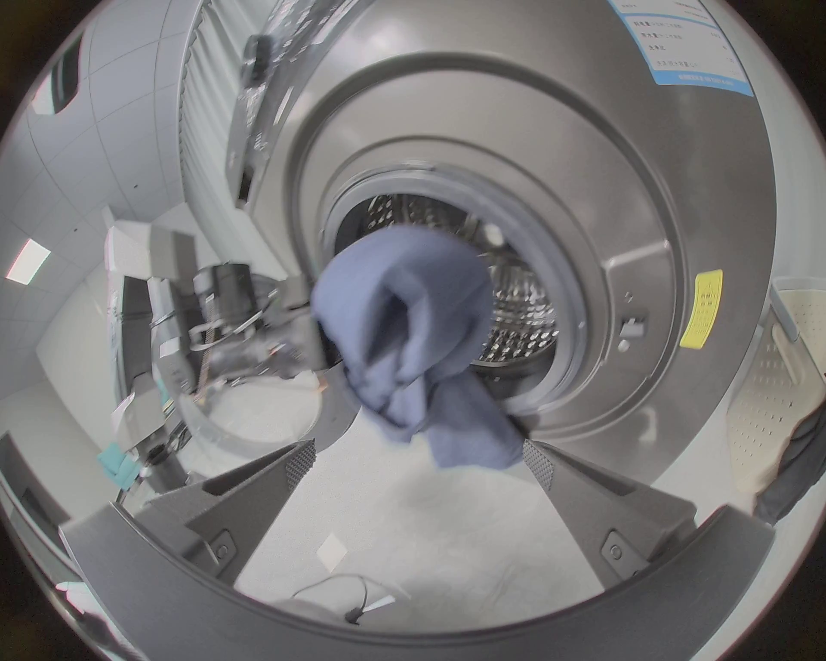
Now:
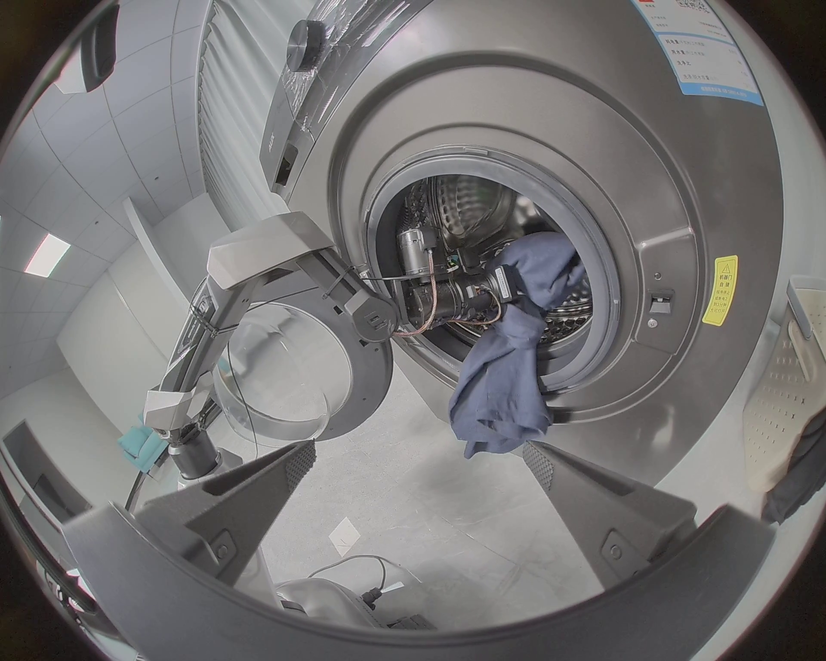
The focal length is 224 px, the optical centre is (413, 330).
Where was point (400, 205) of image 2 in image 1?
[357, 224]
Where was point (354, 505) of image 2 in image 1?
[333, 524]
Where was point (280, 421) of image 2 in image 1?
[250, 442]
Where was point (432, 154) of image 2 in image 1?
[379, 171]
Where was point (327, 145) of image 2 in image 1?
[280, 163]
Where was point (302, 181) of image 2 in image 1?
[260, 198]
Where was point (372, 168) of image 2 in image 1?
[325, 186]
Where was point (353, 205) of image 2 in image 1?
[310, 223]
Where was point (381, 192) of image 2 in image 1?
[333, 211]
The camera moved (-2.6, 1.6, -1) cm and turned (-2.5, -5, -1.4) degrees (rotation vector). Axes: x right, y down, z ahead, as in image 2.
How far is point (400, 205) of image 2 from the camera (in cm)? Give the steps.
Match in image 1: (357, 224)
Lens distortion: too large to triangulate
Estimated depth ≈ 26.5 cm
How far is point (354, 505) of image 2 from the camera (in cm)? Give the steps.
Match in image 1: (333, 524)
Lens distortion: too large to triangulate
Estimated depth ≈ 57.0 cm
